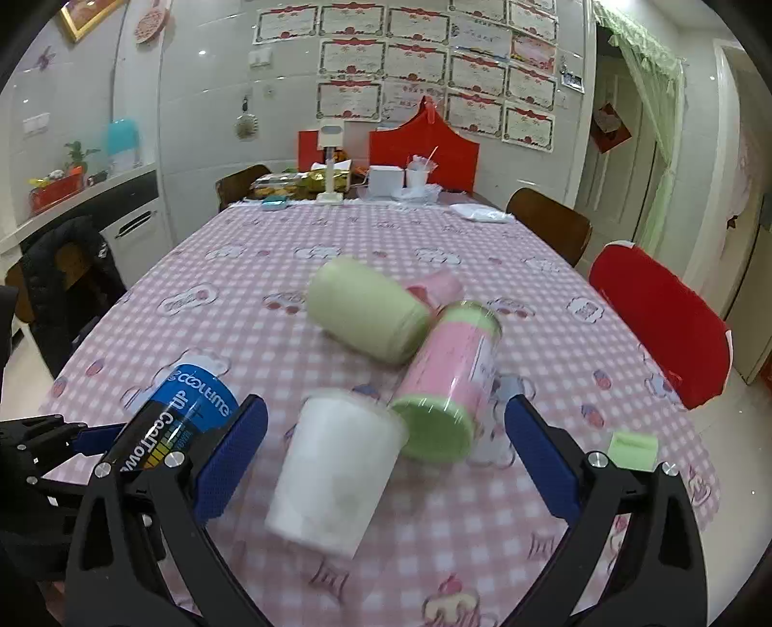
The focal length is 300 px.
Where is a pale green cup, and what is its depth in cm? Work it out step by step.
Location: (352, 301)
Endpoints: (348, 345), (385, 276)
Apparent size = √((385 − 348)² + (345 − 276)²) = 78 px
True size ≈ 7.4 cm
Depth = focal length × true size / apparent size = 300 × 7.4 / 78 = 28.5 cm
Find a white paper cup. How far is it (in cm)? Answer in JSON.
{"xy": [347, 442], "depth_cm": 15.0}
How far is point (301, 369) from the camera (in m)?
0.276
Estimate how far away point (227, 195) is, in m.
0.749
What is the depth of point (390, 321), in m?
0.254
